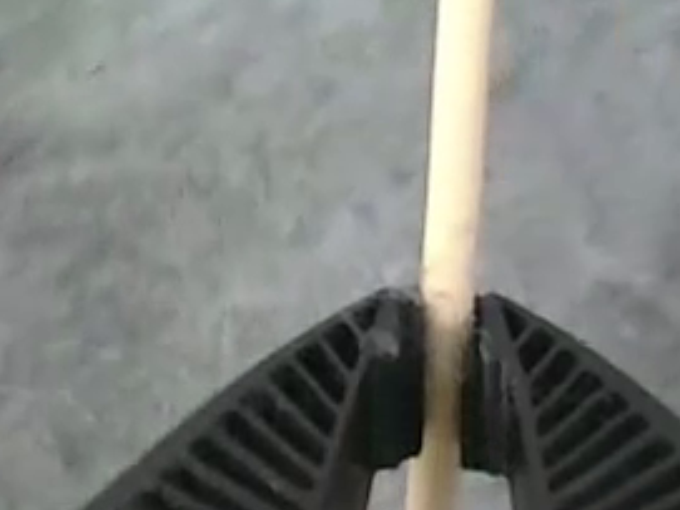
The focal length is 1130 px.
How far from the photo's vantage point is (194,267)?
26.0cm

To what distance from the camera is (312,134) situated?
26.3cm

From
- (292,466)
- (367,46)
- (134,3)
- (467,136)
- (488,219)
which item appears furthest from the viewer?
(134,3)

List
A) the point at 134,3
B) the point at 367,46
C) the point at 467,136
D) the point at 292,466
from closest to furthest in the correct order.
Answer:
the point at 292,466 → the point at 467,136 → the point at 367,46 → the point at 134,3

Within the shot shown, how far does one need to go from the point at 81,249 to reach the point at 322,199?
2.40 inches

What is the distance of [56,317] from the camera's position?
0.888ft

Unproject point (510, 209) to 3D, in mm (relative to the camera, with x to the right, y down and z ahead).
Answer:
(35, -9, 232)

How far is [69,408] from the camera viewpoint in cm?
25.7

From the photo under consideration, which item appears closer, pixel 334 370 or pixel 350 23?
pixel 334 370

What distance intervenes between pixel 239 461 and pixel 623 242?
13.0 centimetres

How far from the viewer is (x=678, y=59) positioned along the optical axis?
230 mm

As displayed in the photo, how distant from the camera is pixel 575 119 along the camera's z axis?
0.23 metres

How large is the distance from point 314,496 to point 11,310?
18.8 cm

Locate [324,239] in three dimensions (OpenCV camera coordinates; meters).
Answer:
(-0.003, -0.003, 0.248)

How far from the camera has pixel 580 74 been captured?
0.783ft

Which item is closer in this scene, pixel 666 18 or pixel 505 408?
pixel 505 408

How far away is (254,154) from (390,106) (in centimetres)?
3.4

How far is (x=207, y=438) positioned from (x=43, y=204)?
0.19m

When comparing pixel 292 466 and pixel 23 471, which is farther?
pixel 23 471

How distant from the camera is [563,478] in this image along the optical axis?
4.10 inches

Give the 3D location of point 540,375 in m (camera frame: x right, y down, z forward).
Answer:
(0.021, 0.013, 0.118)

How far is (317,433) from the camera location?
0.367 feet

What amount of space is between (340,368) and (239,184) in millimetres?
149
